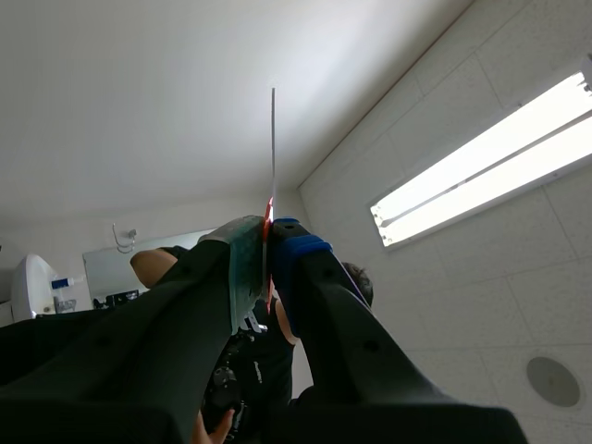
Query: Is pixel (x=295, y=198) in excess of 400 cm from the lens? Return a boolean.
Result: False
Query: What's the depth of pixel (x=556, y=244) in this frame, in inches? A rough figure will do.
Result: ~58 in
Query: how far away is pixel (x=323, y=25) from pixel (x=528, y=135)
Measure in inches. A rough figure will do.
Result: ~37 in
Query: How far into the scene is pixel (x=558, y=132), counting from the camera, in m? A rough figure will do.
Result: ~1.36 m
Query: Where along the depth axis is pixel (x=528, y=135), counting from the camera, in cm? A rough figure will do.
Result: ~145 cm
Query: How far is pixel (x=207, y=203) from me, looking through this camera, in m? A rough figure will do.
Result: ~2.66 m
